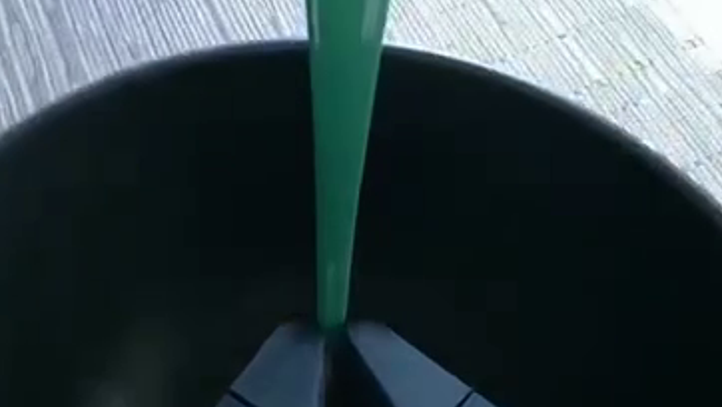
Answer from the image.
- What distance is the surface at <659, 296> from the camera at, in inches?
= 4.4
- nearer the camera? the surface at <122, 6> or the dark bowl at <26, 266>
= dark bowl at <26, 266>
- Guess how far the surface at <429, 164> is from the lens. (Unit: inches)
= 4.6
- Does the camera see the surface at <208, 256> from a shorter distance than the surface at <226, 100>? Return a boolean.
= false
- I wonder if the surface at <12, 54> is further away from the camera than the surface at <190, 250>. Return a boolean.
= true
